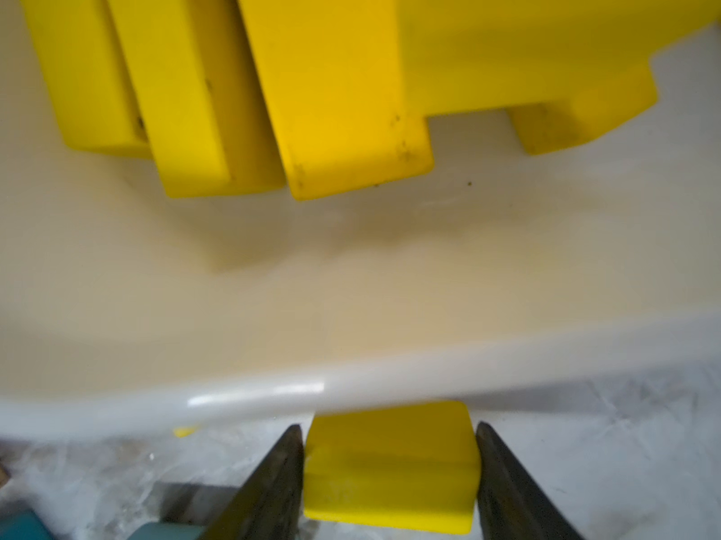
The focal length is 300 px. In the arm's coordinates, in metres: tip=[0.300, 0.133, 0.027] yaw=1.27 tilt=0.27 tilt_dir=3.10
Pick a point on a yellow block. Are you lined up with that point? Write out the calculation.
Yellow block: pixel (389, 472)
Going straight down, the gripper lands at: (391, 441)
Error right in the picture ≈ 0.000 m
Error up in the picture ≈ 0.002 m
Picture right, in the arm's axes = (cos(yaw), sin(yaw)) = (cos(1.27), sin(1.27)) = (0.296, 0.955)
Picture up, in the arm's axes = (-sin(yaw), cos(yaw)) = (-0.955, 0.296)
Move = error right * picture right + error up * picture up = 0.000 * (0.296, 0.955) + 0.002 * (-0.955, 0.296) = (-0.002, 0.001) m
New position = tip + move = (0.300, 0.133) + (-0.002, 0.001) = (0.298, 0.134) m
Distance to move = sqrt((-0.002)^2 + 0.001^2) = 0.002 m
Lined up (within 0.02 m)? 0.002 < 0.02, so yes
